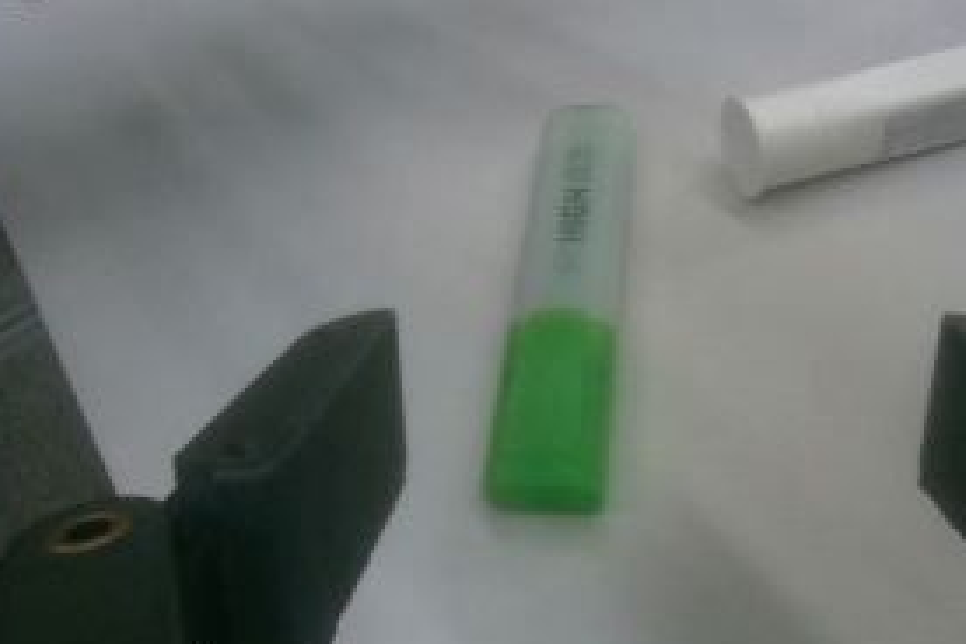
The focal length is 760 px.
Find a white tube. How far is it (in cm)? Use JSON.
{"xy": [943, 99], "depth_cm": 19.5}
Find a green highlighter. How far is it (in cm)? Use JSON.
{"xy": [551, 425], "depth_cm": 15.0}
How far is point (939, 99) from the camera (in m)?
0.195
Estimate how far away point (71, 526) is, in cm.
6.2
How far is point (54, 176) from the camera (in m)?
0.245
